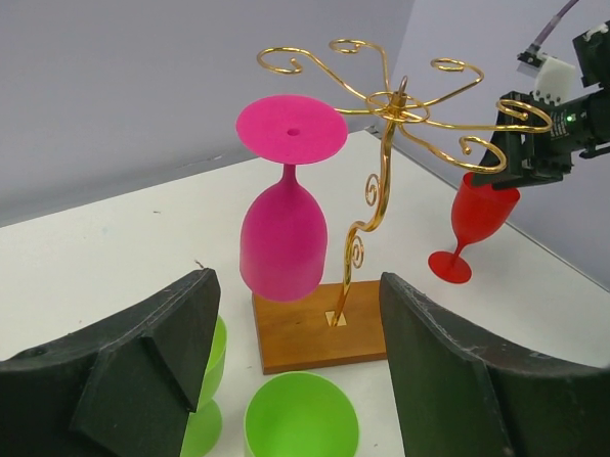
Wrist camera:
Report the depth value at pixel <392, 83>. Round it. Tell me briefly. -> Looks like 1.02 m.
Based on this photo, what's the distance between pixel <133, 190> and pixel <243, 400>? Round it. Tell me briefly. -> Around 0.45 m, point to point.
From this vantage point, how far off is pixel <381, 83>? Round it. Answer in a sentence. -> It's roughly 1.00 m from the lens.
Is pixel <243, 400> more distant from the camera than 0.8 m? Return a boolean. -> False
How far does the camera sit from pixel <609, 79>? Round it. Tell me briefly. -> Roughly 0.38 m from the viewpoint.
